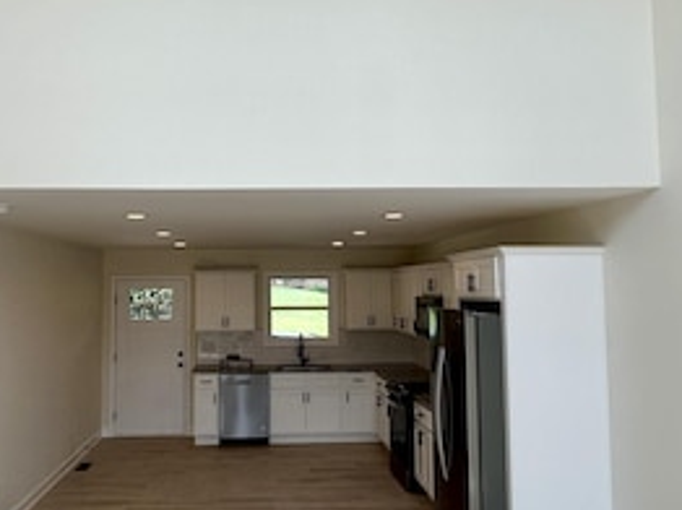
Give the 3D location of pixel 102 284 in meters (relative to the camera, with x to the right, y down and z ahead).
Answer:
(-3.07, 0.36, 8.27)

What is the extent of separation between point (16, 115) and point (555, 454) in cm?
342

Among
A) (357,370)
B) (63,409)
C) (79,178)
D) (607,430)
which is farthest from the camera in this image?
(357,370)

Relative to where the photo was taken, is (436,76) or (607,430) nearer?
(436,76)

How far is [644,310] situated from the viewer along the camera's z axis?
3.65 meters

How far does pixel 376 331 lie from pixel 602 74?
5744mm

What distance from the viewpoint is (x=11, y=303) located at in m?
4.95

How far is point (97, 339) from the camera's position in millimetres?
8087

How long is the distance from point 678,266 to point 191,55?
2.56 meters

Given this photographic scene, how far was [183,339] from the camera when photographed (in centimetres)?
855

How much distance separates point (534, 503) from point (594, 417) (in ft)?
1.97

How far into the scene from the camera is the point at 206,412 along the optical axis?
7.95 m

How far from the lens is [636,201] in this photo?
3.71 meters

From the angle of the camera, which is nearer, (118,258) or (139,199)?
(139,199)

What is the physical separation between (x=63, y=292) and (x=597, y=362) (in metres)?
4.95

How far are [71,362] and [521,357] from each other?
4.90 meters

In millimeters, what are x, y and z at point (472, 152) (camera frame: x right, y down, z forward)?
(631, -516, 3345)

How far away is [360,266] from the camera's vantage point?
8677 mm

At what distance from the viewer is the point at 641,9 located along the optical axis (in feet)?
11.5

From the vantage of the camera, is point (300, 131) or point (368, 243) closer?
point (300, 131)

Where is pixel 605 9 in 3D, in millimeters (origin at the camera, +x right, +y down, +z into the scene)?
(1322, -1260, 3482)

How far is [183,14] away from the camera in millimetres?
3182

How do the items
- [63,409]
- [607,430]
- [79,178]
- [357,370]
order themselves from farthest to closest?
[357,370], [63,409], [607,430], [79,178]
